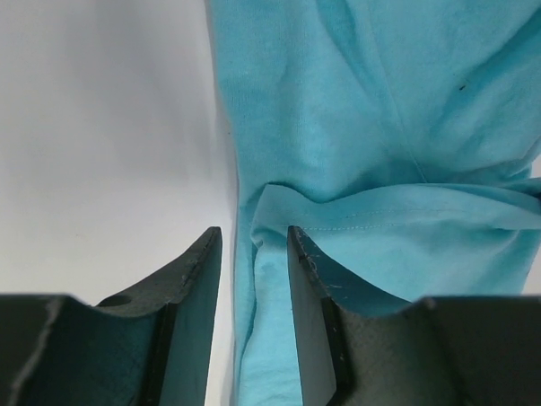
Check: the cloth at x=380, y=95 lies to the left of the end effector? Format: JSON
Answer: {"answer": false}
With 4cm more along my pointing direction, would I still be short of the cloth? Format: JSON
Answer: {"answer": true}
